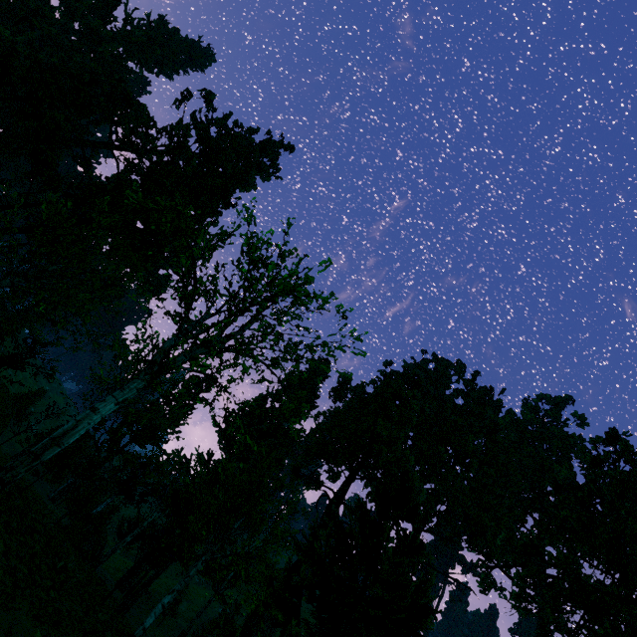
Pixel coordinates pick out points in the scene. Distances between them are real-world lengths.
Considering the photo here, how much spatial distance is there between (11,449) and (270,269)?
51.5 m

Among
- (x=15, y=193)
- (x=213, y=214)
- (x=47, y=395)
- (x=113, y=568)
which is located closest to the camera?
(x=15, y=193)

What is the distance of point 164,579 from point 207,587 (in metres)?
8.94

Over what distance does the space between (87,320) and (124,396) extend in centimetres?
621

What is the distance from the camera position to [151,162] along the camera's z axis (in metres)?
31.4

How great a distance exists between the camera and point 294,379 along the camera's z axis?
83.1 ft

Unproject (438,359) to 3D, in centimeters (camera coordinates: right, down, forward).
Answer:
(2259, 778, 6000)

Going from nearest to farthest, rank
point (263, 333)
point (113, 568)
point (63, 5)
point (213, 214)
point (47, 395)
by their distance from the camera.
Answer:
point (263, 333), point (213, 214), point (113, 568), point (63, 5), point (47, 395)

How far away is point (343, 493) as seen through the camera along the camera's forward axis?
20.2 meters

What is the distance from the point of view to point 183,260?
1753 centimetres

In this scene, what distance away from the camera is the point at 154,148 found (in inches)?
1126

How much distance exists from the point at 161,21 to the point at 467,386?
92.1 m

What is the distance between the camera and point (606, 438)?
30.5 m

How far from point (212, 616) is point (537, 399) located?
62.1 metres

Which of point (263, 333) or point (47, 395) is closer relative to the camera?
point (263, 333)

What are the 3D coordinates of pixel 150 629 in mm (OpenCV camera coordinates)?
(-15797, 29297, 30000)

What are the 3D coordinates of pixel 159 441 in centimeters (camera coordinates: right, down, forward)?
(-2257, 1748, 4528)

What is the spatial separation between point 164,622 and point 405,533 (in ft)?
100

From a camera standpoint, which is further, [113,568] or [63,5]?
[63,5]

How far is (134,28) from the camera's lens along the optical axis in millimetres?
65312

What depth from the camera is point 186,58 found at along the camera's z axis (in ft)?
243

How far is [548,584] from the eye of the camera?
2344 centimetres
